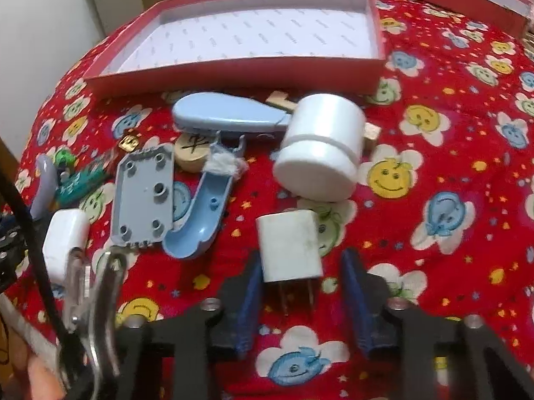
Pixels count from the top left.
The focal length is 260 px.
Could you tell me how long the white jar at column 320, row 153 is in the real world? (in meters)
0.055 meters
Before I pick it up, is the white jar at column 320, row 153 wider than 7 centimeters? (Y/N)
N
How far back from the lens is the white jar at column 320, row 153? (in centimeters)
11.3 centimeters
